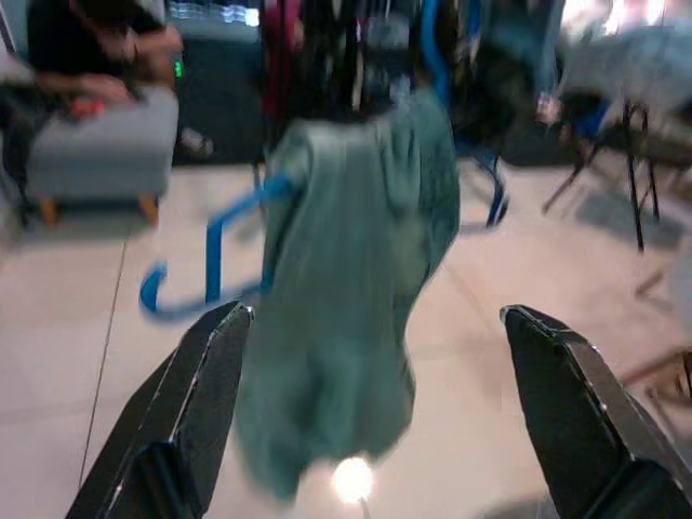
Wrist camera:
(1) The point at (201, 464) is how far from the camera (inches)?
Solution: 3.0in
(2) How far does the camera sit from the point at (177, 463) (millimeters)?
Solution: 67mm
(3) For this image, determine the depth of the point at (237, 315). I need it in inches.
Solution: 3.9in
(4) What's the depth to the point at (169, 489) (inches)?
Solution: 2.7in
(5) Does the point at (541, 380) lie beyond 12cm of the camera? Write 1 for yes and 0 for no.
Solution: 0
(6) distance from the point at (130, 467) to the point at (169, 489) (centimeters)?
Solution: 0.9cm
